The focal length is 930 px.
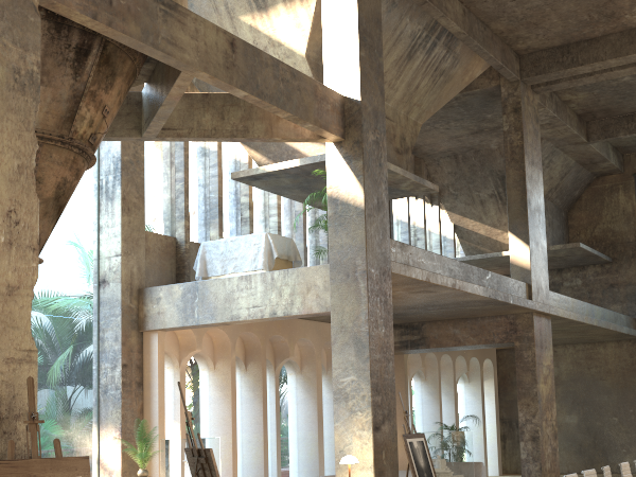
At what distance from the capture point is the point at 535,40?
19.3 m

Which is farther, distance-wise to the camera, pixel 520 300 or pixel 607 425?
pixel 607 425

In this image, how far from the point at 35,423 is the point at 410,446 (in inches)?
266

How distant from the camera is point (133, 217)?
619 inches

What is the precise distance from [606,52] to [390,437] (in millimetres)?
10249

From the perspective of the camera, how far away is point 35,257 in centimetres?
717

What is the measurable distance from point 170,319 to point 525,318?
7.76m

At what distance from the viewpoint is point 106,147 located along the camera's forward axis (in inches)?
627

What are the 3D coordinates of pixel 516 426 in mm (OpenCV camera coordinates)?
(6117, 5785, 28159)

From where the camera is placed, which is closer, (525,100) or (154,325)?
(154,325)

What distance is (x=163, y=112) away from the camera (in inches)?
474

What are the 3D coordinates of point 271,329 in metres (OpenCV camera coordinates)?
(-0.90, 1.78, 18.16)

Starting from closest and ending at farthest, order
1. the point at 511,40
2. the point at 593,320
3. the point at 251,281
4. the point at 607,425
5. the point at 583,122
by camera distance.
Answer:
the point at 251,281 < the point at 511,40 < the point at 593,320 < the point at 583,122 < the point at 607,425

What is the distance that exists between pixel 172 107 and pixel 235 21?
4764mm

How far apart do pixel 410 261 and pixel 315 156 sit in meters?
2.78

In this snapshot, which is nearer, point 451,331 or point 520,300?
point 520,300

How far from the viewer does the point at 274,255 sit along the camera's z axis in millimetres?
15028

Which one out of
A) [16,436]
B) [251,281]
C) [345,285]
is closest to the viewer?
[16,436]

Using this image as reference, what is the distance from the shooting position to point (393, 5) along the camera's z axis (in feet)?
54.9

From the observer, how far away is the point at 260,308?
1419 cm

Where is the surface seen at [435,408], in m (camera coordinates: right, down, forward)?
(3.09, 4.49, 24.22)

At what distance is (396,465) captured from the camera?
12853mm

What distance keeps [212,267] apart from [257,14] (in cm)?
429
